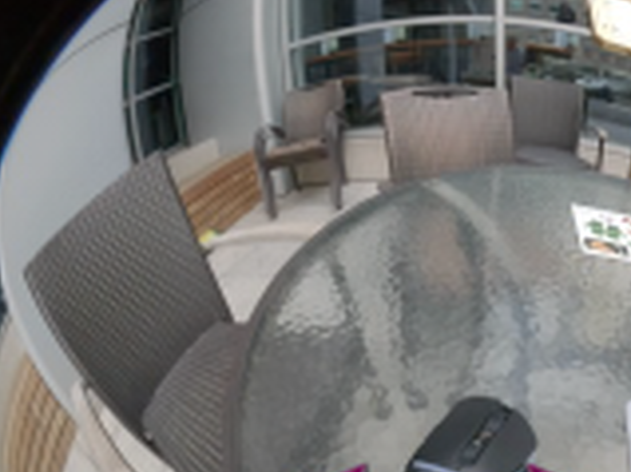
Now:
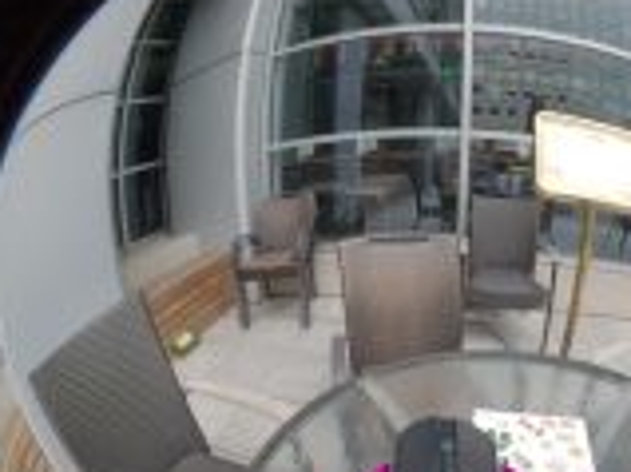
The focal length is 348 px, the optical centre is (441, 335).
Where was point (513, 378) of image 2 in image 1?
[602, 189]
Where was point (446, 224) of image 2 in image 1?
hidden
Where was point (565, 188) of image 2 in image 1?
[624, 42]
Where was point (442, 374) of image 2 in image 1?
[523, 179]
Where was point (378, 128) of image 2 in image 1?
[405, 18]
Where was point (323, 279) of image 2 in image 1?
[354, 164]
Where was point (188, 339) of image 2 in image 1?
[211, 237]
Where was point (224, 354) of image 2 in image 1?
[250, 246]
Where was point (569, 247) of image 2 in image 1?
[610, 135]
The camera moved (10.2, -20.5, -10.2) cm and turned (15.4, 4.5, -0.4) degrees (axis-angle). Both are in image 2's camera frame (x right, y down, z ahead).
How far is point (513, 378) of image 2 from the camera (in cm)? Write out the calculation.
Match in image 1: (602, 189)
Lens distortion: too large to triangulate
Estimated depth ≈ 74.5 cm
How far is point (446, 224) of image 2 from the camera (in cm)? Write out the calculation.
Match in image 1: hidden, so can't triangulate
Estimated depth ≈ 284.7 cm
